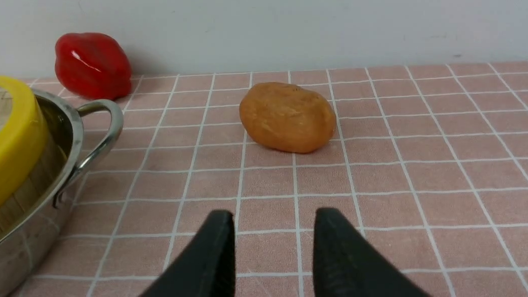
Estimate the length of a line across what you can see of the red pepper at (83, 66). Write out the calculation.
True span: about 8.6 cm
Endpoints: (55, 66), (130, 66)
Span in pixels = 130 - 55 = 75 px
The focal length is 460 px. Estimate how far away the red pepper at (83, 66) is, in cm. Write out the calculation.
Distance = focal length * true span / span in pixels = 460 * 8.6 / 75 = 52.7 cm
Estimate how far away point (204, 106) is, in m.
0.518
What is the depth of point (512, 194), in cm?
35.9
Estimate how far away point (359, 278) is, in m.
0.081
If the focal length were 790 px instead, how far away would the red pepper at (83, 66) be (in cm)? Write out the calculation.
Distance = focal length * true span / span in pixels = 790 * 8.6 / 75 = 90.6 cm
